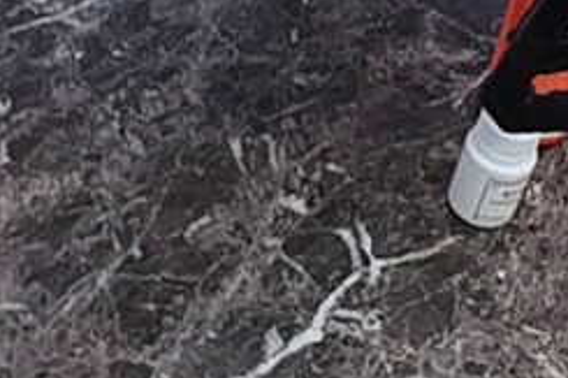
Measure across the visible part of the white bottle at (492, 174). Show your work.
True size ~ 3.1 cm
Edges: (459, 160), (523, 187)
Size in the image = sqrt((523 - 459)**2 + (187 - 160)**2) = 69 px
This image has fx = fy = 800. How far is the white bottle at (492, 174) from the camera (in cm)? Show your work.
Depth = focal length * true size / size in the image = 800 * 3.1 / 69 = 35.9 cm
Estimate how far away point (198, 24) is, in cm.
45.7
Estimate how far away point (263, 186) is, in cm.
37.5
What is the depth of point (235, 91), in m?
0.42
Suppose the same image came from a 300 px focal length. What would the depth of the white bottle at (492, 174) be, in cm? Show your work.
Depth = focal length * true size / size in the image = 300 * 3.1 / 69 = 13.5 cm
